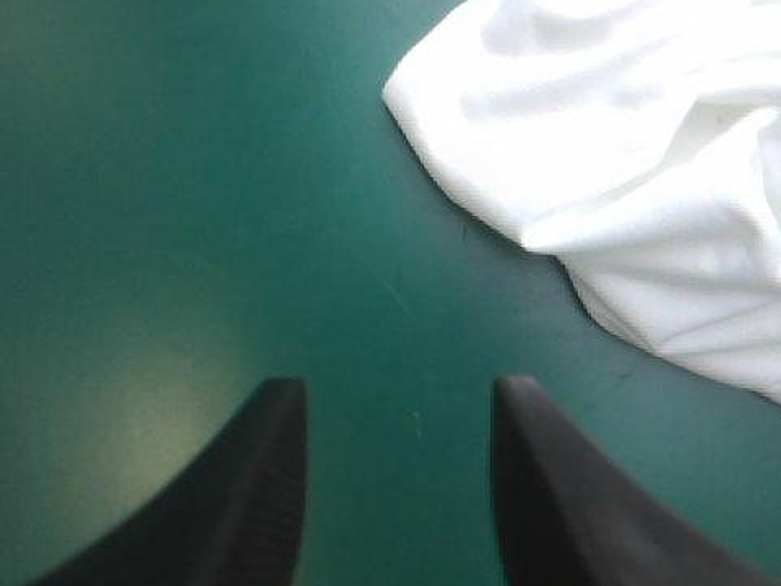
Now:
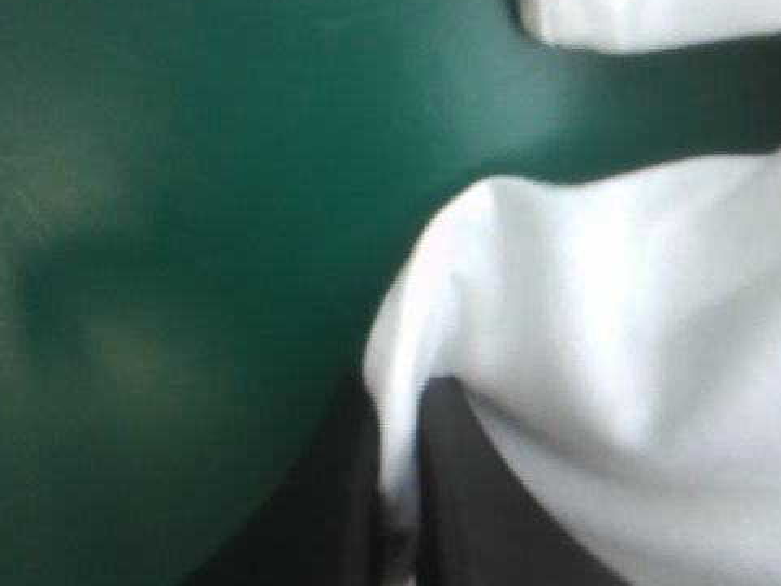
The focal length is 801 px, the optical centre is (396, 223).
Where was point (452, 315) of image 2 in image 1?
[490, 37]
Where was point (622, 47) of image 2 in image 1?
out of view
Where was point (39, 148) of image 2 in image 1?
out of view
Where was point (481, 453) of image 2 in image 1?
on the gripper
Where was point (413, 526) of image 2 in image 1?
on the gripper
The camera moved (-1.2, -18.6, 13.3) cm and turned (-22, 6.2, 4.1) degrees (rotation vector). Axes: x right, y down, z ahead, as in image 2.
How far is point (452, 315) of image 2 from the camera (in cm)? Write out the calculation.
In image 1: (490, 37)
Lens distortion: small
Without the rotation = (490, 37) rotated by (22, -6.2, -4.1) degrees = (383, -341)
Parallax in y = -341 - 315 = -656 px
Pixels from centre = -341 - 223 = -564 px
Depth = (focal length * move down - pixels from centre * move ahead) / parallax = (801 * (-18.6) - (-564) * 13.3) / (-656) = (-14898.6 - (-7501.2)) / (-656) = -7397.4 / (-656) = 11.3 cm
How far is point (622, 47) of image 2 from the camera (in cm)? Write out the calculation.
In image 1: out of view, so can't triangulate
Estimated depth ≈ 10.5 cm
